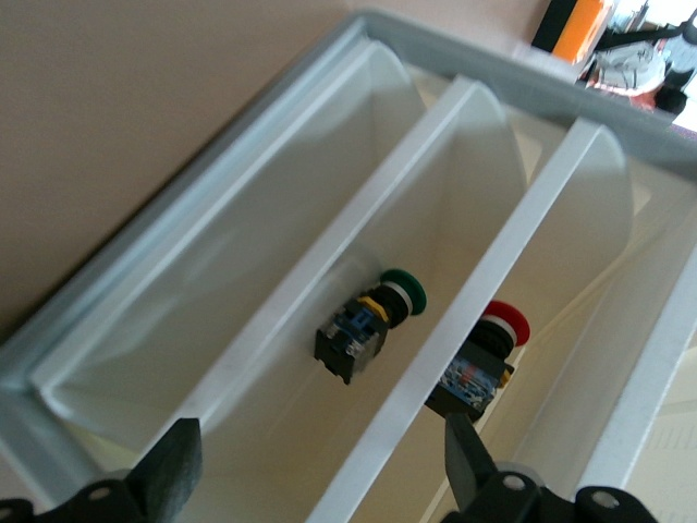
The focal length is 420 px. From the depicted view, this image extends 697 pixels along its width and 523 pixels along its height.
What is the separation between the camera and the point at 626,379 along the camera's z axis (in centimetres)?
17.2

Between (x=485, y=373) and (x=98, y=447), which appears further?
(x=485, y=373)

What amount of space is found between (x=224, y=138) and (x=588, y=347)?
0.751ft

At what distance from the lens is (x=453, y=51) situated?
23.5 centimetres

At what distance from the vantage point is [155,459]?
120 mm

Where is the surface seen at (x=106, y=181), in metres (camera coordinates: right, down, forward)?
(-0.110, -0.038, 0.187)

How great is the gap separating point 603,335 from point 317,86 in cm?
20.9

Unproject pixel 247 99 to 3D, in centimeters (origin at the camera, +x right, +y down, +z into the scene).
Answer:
(-5.7, -9.1, 22.9)

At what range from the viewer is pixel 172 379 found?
0.778 feet

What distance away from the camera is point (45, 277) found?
0.188 meters

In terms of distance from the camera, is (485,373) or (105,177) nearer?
(105,177)

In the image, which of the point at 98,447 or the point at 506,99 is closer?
the point at 98,447

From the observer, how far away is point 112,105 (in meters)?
0.171

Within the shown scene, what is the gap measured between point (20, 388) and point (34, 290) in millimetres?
43

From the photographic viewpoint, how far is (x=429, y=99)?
264 millimetres

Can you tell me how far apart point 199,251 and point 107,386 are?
0.082 metres

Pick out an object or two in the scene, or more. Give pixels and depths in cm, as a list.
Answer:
- red cap [512, 319]: 30.3 cm
- green-capped button [370, 321]: 25.8 cm

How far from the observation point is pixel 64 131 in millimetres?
161
